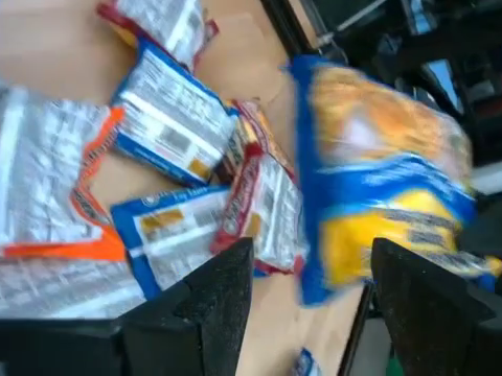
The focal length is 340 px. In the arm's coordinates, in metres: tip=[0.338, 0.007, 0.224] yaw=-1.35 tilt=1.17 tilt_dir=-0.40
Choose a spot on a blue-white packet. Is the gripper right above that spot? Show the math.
Blue-white packet: at (166, 222)
Where the gripper would land: (54, 308)
Offset right in the picture ≈ 0.082 m
Offset up in the picture ≈ 0.091 m
Picture right, in the arm's axes = (cos(yaw), sin(yaw)) = (cos(-1.35), sin(-1.35)) = (0.219, -0.976)
Picture up, in the arm's axes = (-sin(yaw), cos(yaw)) = (0.976, 0.219)
Move = offset right × picture right + offset up × picture up = 0.082 × (0.219, -0.976) + 0.091 × (0.976, 0.219) = (0.107, -0.060) m
Target = tip + move = (0.338, 0.007) + (0.107, -0.060) = (0.445, -0.053) m
Distance to move = √(0.107² + (-0.060)²) = 0.123 m
Lined up (within 0.02 m)? 0.123 ≥ 0.02, so no
